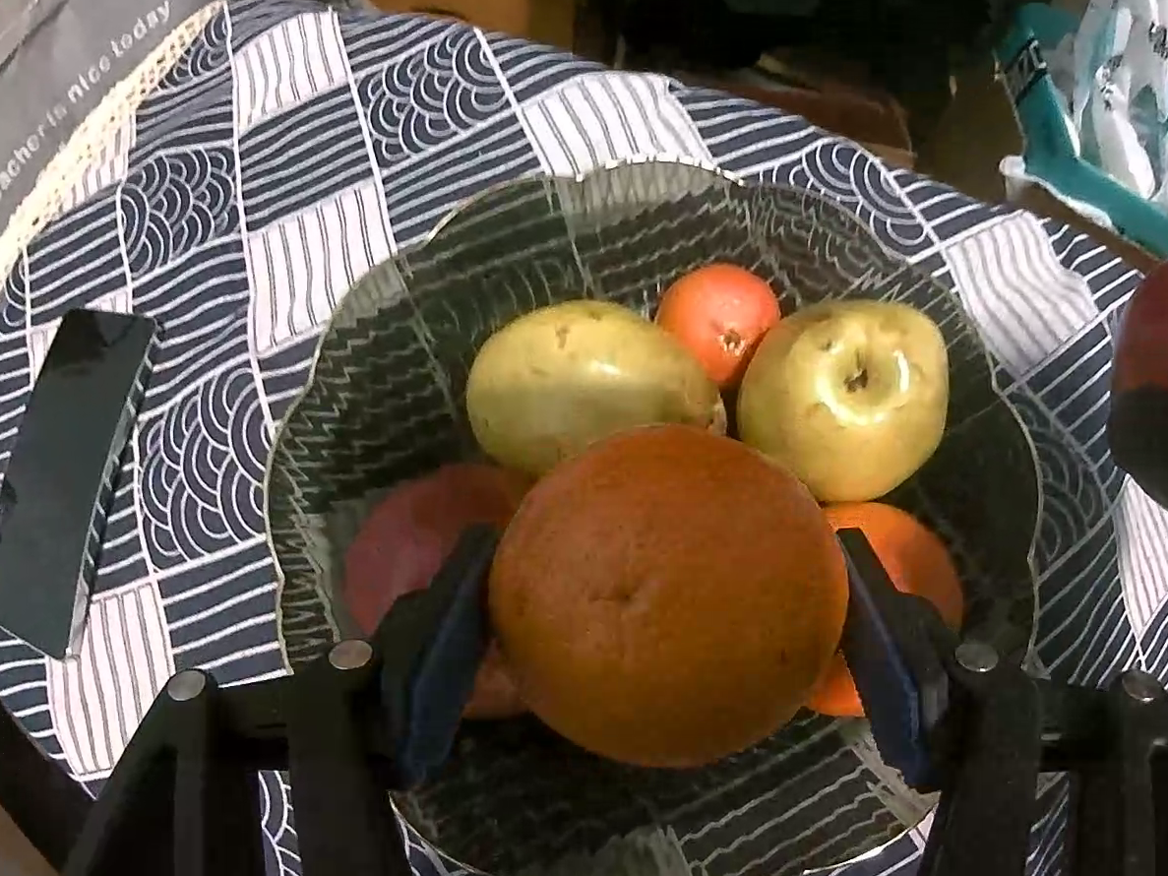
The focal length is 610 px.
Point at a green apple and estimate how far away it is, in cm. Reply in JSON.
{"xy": [842, 395], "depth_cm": 15.5}
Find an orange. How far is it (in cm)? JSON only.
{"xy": [667, 582], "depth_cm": 8.5}
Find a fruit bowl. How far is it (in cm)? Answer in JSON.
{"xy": [525, 808], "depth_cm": 15.7}
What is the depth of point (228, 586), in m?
0.173
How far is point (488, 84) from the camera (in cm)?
26.0
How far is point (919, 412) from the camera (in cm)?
15.9
